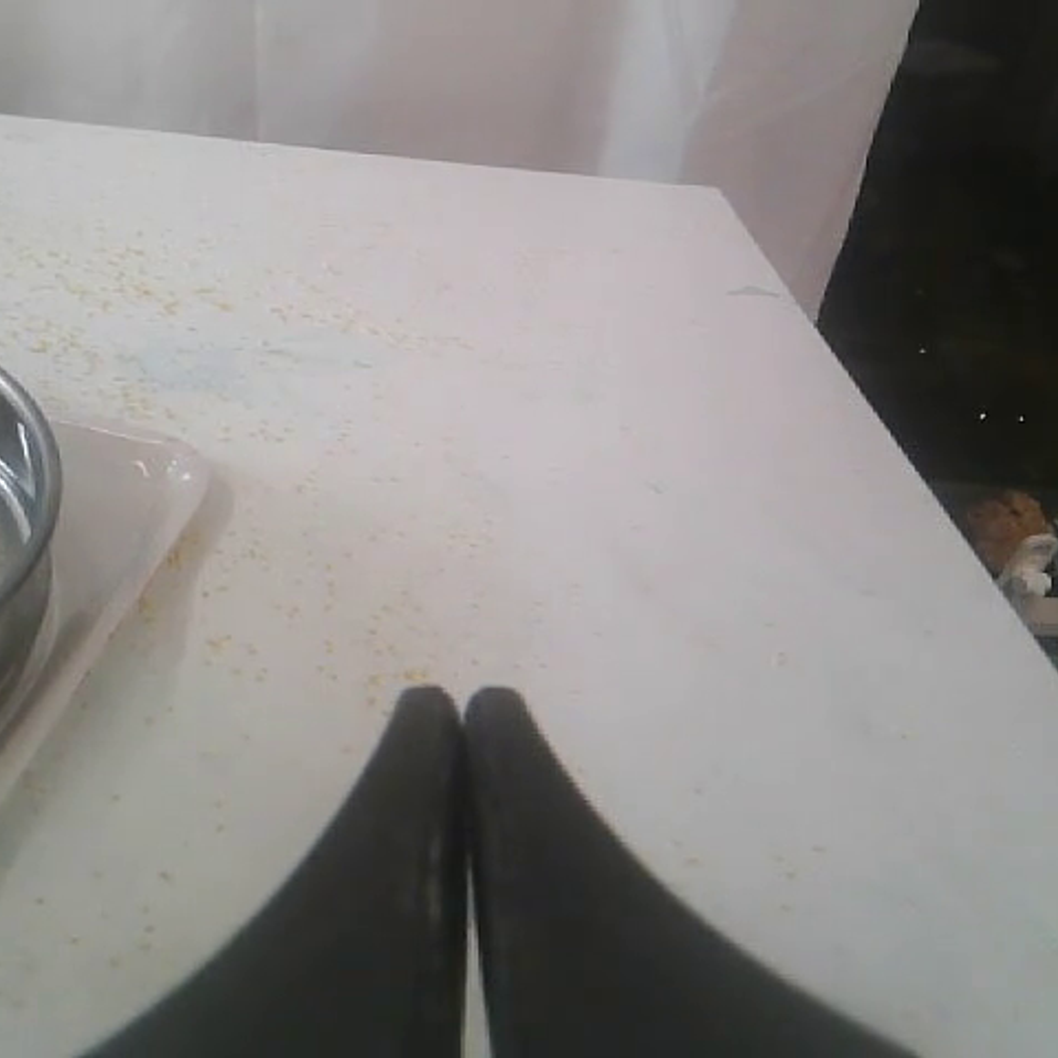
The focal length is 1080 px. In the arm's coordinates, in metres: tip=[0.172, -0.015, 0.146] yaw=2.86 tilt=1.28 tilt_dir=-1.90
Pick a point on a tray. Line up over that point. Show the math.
Tray: at (137, 497)
Going straight down, the gripper lands: below the image
Gap right in the image ≈ -0.084 m
Gap up in the image ≈ 0.233 m
Image right, in the arm's axes = (cos(yaw), sin(yaw)) = (cos(2.86), sin(2.86)) = (-0.961, 0.278)
Image up, in the arm's axes = (-sin(yaw), cos(yaw)) = (-0.278, -0.961)
Move = gap right × image right + gap up × image up = -0.084 × (-0.961, 0.278) + 0.233 × (-0.278, -0.961) = (0.016, -0.247) m
Target = tip + move = (0.172, -0.015) + (0.016, -0.247) = (0.188, -0.262) m
Length of the move = √(0.016² + (-0.247)²) = 0.248 m
Lined up already (within 0.02 m)? 0.248 ≥ 0.02, so no
